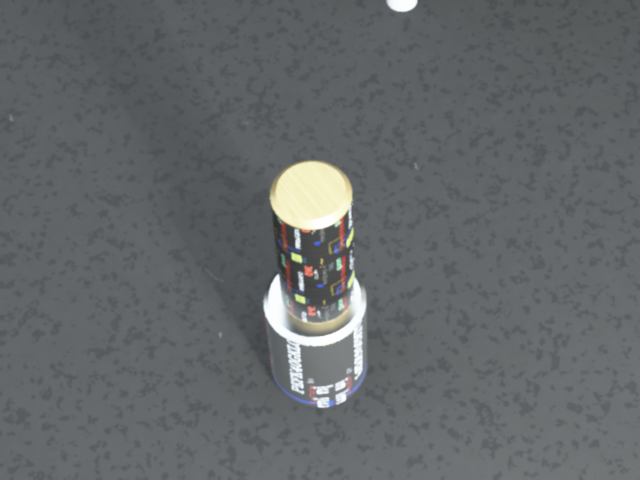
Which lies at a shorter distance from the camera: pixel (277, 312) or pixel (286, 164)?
pixel (277, 312)
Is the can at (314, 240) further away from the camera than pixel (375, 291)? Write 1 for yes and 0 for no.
0
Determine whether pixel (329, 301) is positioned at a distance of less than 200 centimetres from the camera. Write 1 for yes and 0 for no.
1
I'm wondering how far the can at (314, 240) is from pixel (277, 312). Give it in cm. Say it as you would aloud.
twelve centimetres
